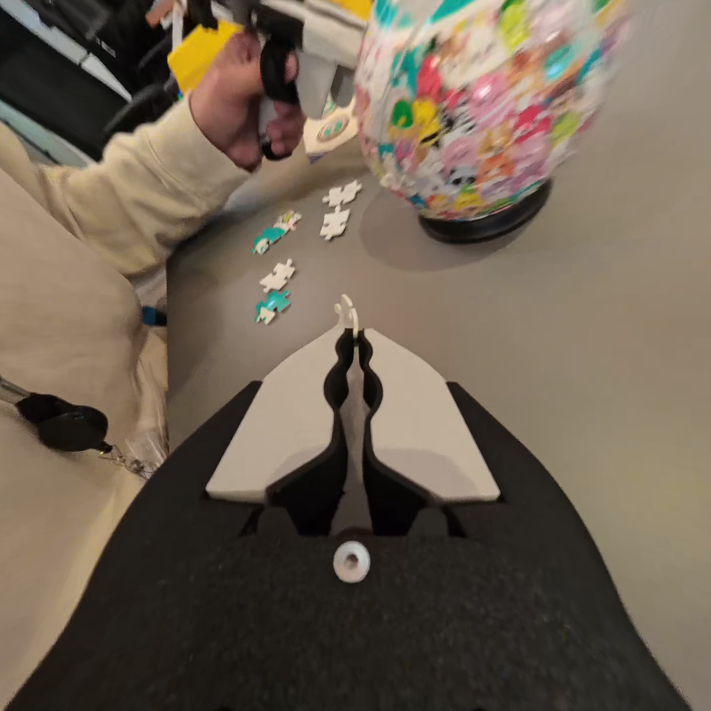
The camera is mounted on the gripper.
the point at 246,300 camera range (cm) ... 29.7
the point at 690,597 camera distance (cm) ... 10.7
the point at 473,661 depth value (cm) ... 4.0
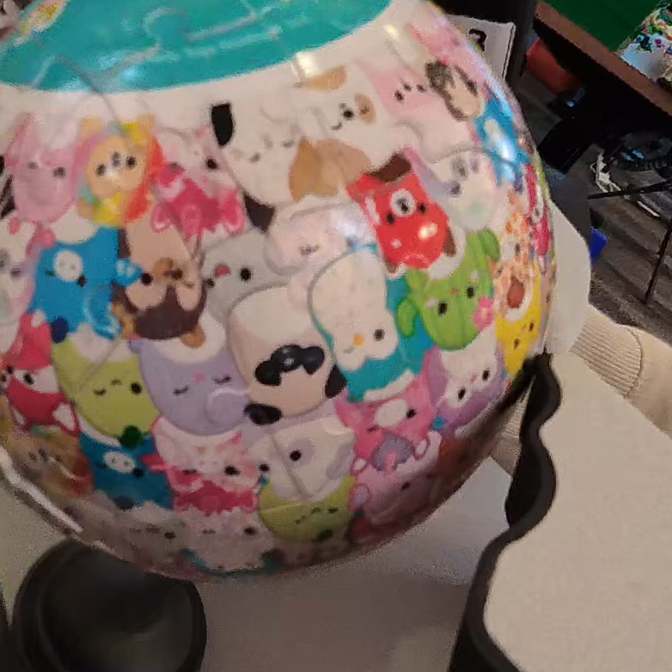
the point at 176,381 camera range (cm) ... 9.0
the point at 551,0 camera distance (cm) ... 165.9
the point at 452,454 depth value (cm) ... 11.2
